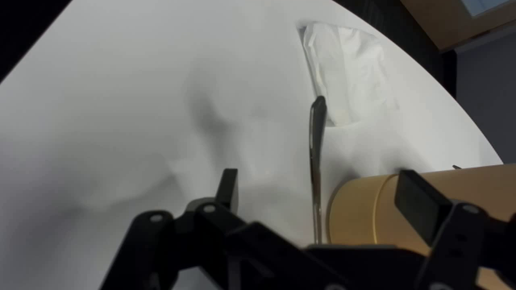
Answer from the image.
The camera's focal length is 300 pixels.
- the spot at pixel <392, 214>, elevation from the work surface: 62mm
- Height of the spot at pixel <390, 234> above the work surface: 60mm
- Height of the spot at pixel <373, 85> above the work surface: 16mm
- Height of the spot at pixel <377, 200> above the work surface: 49mm
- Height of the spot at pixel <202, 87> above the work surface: 0mm
